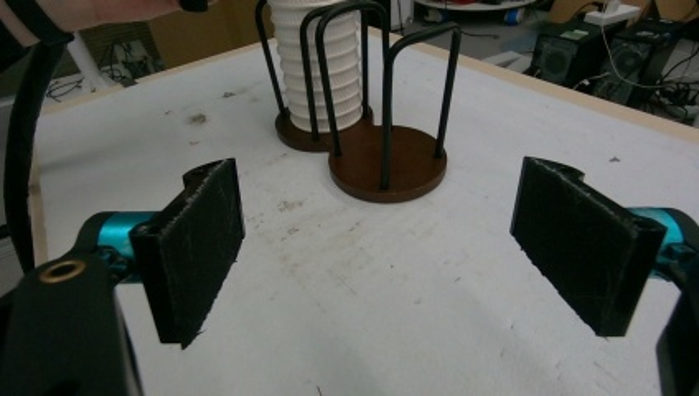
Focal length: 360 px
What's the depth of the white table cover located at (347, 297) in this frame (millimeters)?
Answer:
I'd estimate 233 millimeters.
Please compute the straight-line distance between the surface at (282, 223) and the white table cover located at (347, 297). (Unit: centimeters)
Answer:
That's roughly 8.8 centimeters.
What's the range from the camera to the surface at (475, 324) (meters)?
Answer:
Approximately 0.213 meters.
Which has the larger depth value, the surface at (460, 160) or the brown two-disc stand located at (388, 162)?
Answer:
The surface at (460, 160), I'd say.
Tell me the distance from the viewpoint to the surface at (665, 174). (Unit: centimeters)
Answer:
Around 30.1 centimeters.
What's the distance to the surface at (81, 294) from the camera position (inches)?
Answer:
That's 2.3 inches.
